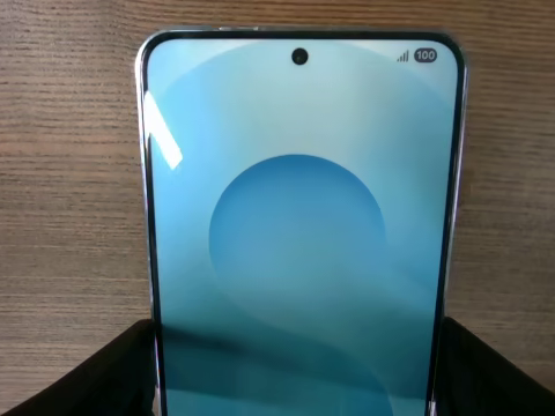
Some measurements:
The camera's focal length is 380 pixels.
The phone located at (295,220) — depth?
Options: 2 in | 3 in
3 in
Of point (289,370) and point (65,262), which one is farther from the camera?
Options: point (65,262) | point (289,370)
point (65,262)
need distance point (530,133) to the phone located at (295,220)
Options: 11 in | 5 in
5 in
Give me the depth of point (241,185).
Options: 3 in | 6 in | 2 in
3 in
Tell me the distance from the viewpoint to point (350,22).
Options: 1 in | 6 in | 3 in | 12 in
6 in
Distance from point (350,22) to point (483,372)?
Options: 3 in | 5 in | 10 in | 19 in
5 in
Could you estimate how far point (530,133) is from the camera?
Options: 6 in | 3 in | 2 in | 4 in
6 in
